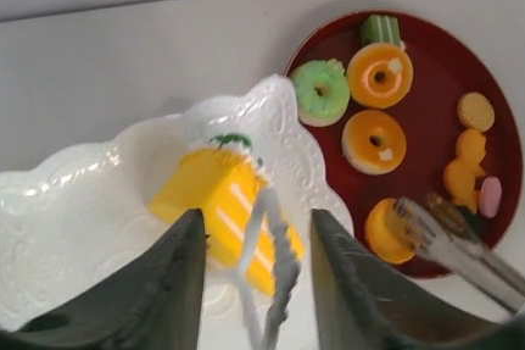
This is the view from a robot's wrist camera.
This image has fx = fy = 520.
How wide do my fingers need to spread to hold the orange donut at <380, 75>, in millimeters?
~71 mm
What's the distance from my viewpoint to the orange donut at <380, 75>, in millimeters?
~567 mm
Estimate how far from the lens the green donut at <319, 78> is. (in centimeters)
~53.9 cm
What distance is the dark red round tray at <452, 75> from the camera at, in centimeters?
~62.8 cm
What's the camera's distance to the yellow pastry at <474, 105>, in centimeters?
~61.4 cm
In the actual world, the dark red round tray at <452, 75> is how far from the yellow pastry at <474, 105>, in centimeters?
~4.6 cm
